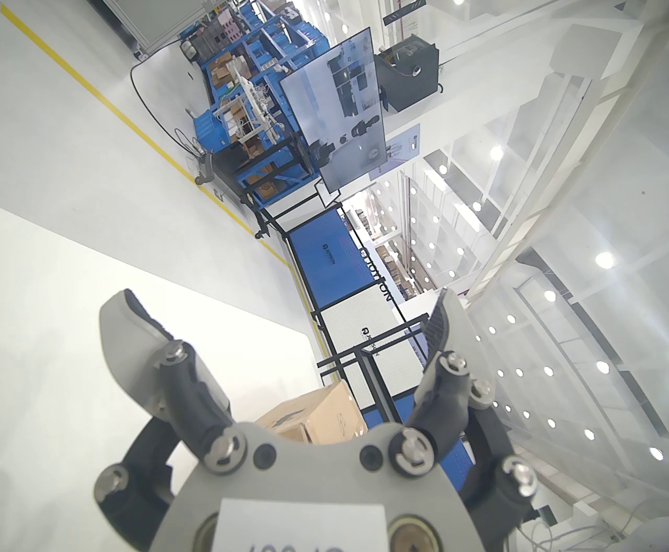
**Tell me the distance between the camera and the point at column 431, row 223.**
5.4 meters

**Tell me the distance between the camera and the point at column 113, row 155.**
1.4 meters

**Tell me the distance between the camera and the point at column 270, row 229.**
3.7 meters

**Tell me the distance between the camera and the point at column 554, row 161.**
3.1 meters

